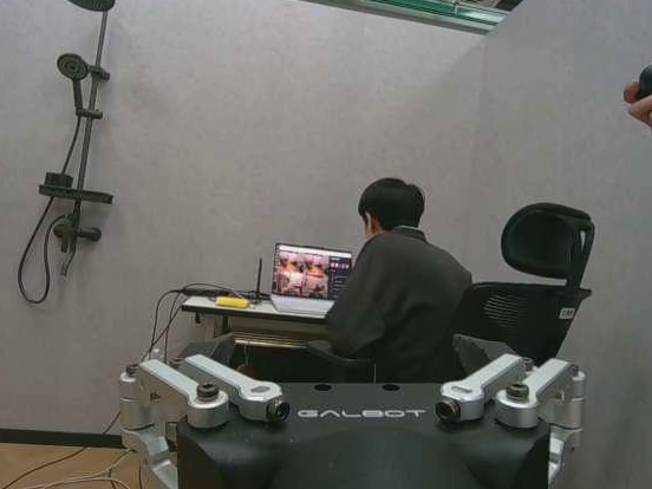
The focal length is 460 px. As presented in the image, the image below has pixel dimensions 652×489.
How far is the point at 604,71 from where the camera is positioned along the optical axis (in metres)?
1.512

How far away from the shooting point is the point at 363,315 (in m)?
1.202

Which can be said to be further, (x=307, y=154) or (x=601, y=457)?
(x=307, y=154)

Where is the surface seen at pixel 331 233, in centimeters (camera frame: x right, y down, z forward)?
(2.5, -5.6, 225.9)

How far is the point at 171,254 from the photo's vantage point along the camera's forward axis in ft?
7.020

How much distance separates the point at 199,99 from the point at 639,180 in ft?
5.883

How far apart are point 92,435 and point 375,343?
1.579 metres

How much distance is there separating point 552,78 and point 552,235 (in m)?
1.050

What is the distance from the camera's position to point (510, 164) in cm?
201.0

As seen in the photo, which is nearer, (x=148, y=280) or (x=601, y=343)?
(x=601, y=343)

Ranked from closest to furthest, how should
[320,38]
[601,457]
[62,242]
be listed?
1. [601,457]
2. [62,242]
3. [320,38]

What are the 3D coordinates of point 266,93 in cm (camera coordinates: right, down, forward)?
(-28.8, -72.8, 221.2)

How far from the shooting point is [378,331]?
119.9 cm

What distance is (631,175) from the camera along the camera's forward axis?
1.359 m

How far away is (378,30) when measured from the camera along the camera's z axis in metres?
2.301

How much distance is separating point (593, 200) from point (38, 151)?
2.252 m

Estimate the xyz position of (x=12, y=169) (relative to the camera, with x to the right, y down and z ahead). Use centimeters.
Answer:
(-140.1, -33.6, 203.1)

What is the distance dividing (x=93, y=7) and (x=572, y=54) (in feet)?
6.120

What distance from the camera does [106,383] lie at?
82.40 inches

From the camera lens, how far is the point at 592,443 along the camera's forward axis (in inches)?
54.86

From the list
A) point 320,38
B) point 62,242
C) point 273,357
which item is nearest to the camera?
point 273,357

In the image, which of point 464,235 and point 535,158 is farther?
point 464,235

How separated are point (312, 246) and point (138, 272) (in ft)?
2.661
